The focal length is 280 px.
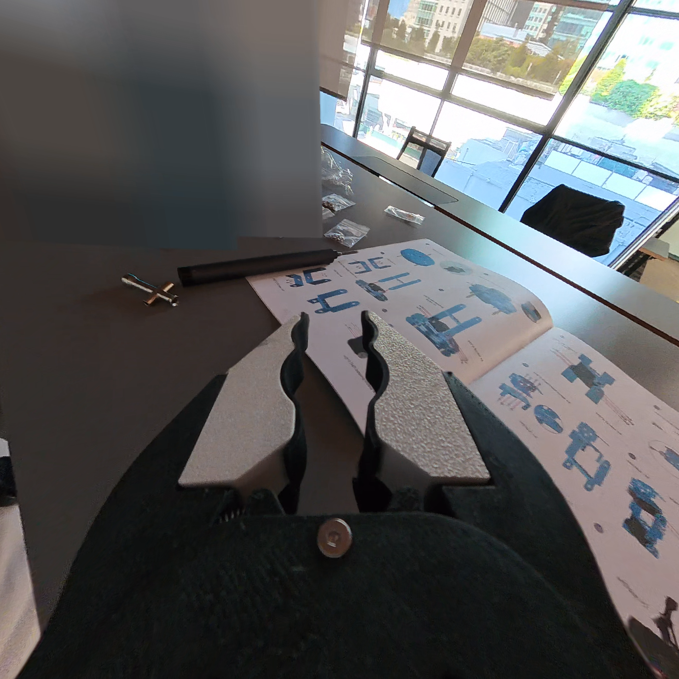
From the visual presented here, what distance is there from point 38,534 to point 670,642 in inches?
11.77

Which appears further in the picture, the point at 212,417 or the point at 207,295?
the point at 207,295

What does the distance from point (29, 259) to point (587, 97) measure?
12.445 ft

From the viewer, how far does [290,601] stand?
1.70 inches

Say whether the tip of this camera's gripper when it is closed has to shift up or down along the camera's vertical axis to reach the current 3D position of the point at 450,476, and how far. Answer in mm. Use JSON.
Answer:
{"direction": "down", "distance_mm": 44}

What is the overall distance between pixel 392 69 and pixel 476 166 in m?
1.645

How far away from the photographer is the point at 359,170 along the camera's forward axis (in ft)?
1.951

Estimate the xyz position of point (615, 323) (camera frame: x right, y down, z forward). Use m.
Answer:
(0.353, -0.020, 0.364)

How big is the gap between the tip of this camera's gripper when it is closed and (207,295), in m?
0.146

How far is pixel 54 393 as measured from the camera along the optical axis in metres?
0.162

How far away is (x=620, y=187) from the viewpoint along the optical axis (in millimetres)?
2481

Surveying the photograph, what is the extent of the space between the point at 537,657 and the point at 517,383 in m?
0.243

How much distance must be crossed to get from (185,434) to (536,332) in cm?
34.5

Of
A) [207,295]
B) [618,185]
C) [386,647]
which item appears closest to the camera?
[386,647]

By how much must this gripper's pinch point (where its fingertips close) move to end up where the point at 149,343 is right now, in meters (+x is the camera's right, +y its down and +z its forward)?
(-0.131, 0.016, 0.045)

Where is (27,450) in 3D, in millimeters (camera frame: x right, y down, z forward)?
(-153, 55, 140)

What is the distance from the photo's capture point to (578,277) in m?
0.448

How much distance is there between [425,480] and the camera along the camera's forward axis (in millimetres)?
63

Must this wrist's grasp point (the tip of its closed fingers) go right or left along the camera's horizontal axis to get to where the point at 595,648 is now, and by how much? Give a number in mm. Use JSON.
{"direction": "right", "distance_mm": 37}

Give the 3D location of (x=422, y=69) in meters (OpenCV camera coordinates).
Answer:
(0.942, -3.082, 3.251)

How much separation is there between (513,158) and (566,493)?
377.7 centimetres

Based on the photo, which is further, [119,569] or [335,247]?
[335,247]

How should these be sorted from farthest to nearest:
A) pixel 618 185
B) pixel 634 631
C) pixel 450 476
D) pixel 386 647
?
pixel 618 185
pixel 634 631
pixel 450 476
pixel 386 647

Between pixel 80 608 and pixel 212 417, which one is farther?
pixel 212 417

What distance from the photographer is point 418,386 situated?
8.9 centimetres

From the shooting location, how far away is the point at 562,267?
1.514 feet

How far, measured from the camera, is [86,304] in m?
0.210
